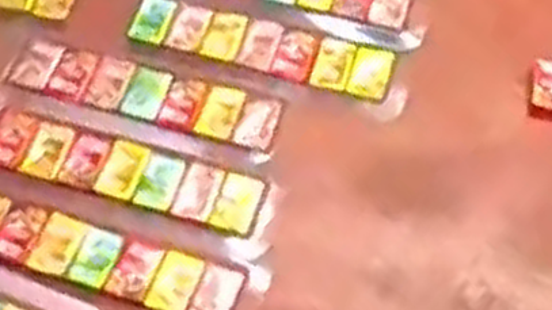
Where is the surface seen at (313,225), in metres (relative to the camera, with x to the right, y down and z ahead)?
(0.016, 0.029, 0.445)

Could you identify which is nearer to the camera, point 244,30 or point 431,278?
point 431,278

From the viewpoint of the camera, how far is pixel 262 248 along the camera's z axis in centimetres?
44.0

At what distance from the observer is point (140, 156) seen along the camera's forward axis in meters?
0.460

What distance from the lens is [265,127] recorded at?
46.3cm

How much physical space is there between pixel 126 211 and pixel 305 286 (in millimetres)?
81

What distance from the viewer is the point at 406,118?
0.467m

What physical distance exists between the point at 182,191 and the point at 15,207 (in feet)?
0.224

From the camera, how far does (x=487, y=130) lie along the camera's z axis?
46.7cm

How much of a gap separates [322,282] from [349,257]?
16 millimetres

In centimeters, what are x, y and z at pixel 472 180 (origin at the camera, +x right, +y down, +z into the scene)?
(8.5, 1.1, 45.6)

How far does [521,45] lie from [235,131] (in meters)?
0.138

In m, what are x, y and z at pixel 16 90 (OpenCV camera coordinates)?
(-0.113, -0.029, 0.478)

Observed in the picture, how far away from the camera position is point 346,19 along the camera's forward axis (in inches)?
19.35

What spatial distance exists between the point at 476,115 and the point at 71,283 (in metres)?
0.187

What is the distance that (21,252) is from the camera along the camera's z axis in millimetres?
440

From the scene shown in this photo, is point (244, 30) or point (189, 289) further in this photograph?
point (244, 30)

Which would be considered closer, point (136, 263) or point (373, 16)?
point (136, 263)

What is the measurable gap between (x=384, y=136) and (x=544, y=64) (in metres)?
0.081

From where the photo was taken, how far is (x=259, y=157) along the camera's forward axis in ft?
1.499

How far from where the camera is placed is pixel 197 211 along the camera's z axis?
0.447 metres
